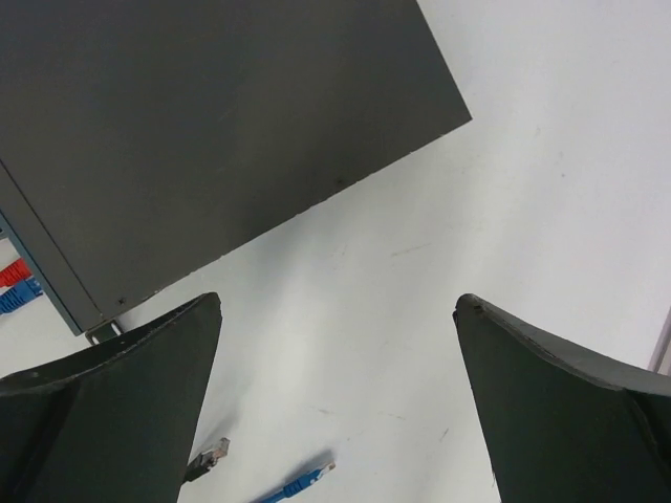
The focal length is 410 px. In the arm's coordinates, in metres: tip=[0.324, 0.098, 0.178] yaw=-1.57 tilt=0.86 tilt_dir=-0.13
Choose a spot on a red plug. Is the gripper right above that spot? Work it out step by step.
Red plug: pixel (15, 272)
Spot straight below the gripper: (309, 269)
Offset right in the image ≈ -0.181 m
Offset up in the image ≈ 0.004 m
Image right, in the arm's axes = (cos(yaw), sin(yaw)) = (cos(-1.57), sin(-1.57)) = (0.001, -1.000)
Image up, in the arm's axes = (-sin(yaw), cos(yaw)) = (1.000, 0.001)
Move = offset right × image right + offset up × image up = -0.181 × (0.001, -1.000) + 0.004 × (1.000, 0.001) = (0.004, 0.181) m
New position = tip + move = (0.324, 0.098) + (0.004, 0.181) = (0.328, 0.279) m
Distance to move = √(0.004² + 0.181²) = 0.181 m
Lined up (within 0.02 m)? 0.181 ≥ 0.02, so no
